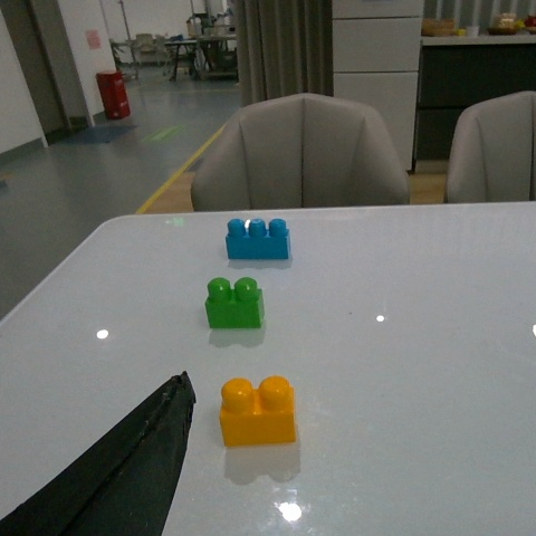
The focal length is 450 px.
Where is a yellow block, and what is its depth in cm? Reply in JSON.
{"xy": [258, 411], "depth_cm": 37.4}
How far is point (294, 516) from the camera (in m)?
0.341
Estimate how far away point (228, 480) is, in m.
0.368
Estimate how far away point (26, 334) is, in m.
0.562
